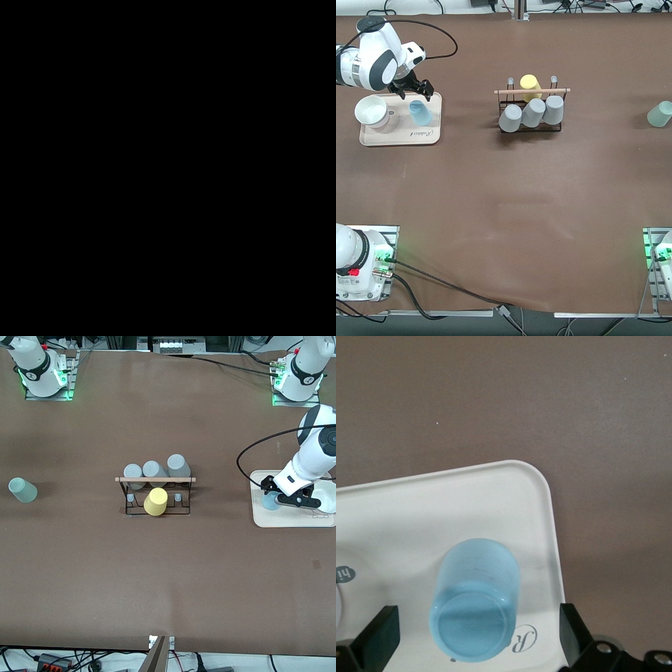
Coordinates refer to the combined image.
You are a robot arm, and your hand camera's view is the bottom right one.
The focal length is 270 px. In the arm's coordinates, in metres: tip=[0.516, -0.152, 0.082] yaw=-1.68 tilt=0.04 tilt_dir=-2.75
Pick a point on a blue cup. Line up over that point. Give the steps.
Blue cup: pixel (477, 601)
Spot straight below the gripper: (480, 608)
Gap right in the image ≈ -0.003 m
Gap up in the image ≈ 0.005 m
Image right, in the arm's axes = (cos(yaw), sin(yaw)) = (cos(-1.68), sin(-1.68)) = (-0.109, -0.994)
Image up, in the arm's axes = (-sin(yaw), cos(yaw)) = (0.994, -0.109)
Move = gap right × image right + gap up × image up = -0.003 × (-0.109, -0.994) + 0.005 × (0.994, -0.109) = (0.005, 0.002) m
Target = tip + move = (0.516, -0.152) + (0.005, 0.002) = (0.521, -0.150) m
Length of the move = √(0.005² + 0.002²) = 0.005 m
Lined up before the move (within 0.02 m)? 0.005 < 0.02, so yes
